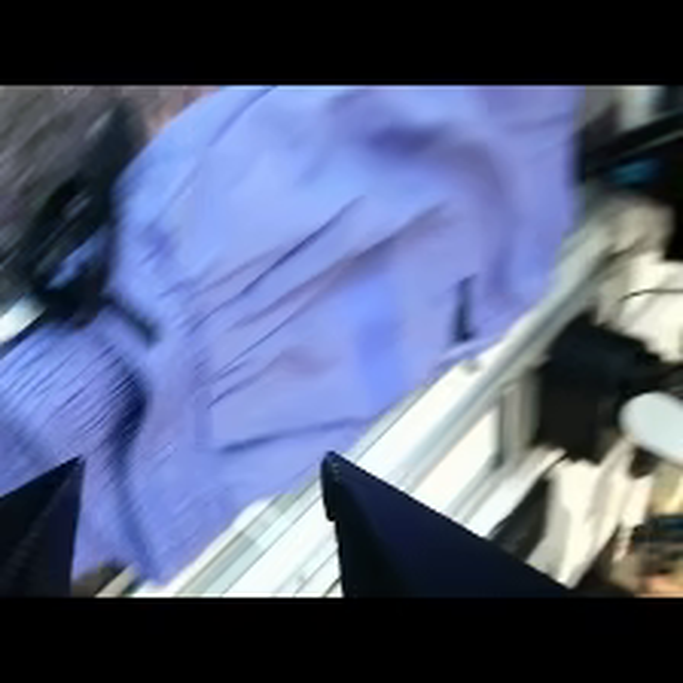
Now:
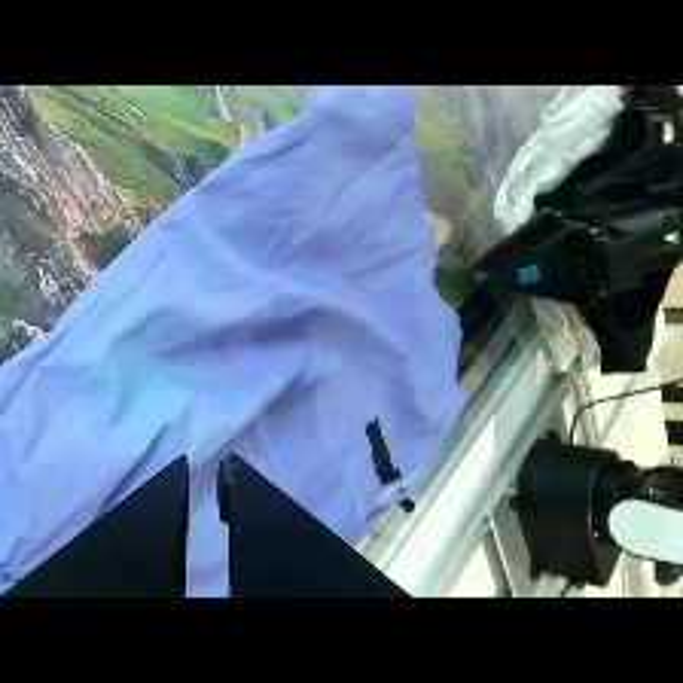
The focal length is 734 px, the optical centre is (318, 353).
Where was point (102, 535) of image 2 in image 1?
on the gripper
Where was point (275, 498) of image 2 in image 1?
on the gripper
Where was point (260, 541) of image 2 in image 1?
on the gripper
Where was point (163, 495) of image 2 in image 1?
on the gripper
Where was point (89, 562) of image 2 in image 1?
on the gripper
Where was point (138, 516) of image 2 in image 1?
on the gripper
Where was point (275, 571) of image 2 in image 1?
on the gripper
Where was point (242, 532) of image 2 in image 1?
on the gripper
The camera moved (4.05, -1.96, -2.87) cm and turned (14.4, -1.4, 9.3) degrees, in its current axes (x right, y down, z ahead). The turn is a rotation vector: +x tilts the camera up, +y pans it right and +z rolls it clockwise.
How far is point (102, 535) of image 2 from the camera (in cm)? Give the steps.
Match in image 1: it moves with the camera, so can't triangulate
Depth ≈ 11.7 cm
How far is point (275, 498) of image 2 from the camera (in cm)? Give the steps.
Match in image 1: it moves with the camera, so can't triangulate
Depth ≈ 13.5 cm
